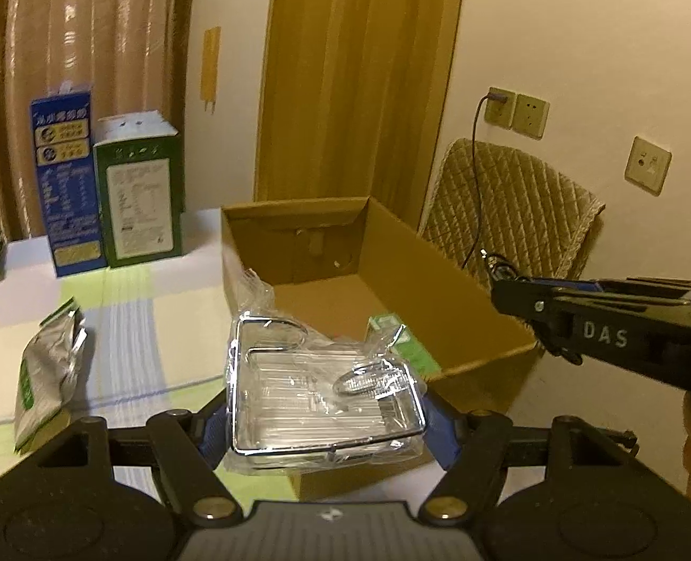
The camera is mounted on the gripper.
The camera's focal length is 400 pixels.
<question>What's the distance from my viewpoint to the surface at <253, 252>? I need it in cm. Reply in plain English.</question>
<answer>51.4 centimetres.</answer>
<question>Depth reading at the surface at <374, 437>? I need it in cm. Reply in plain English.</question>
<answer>Its depth is about 12.2 centimetres.</answer>
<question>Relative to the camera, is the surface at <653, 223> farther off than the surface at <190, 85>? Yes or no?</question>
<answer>no</answer>
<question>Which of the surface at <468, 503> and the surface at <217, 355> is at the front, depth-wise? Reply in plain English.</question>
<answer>The surface at <468, 503>.</answer>
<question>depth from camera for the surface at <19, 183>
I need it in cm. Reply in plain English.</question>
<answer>Roughly 104.3 centimetres from the viewpoint.</answer>
